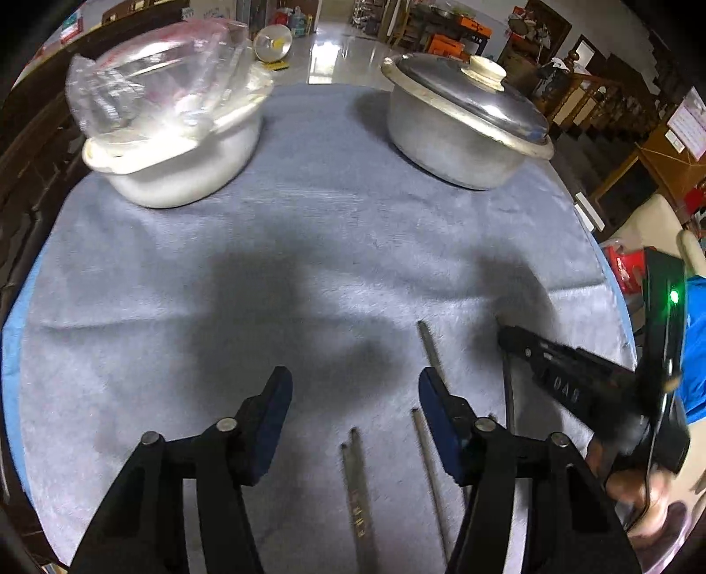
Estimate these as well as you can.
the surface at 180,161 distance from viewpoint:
0.150 m
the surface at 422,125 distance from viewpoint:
0.225 m
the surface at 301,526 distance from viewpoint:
0.131 m
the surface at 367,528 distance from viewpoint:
0.136 m
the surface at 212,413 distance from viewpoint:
0.149 m
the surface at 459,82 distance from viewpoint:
0.189 m
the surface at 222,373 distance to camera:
0.161 m
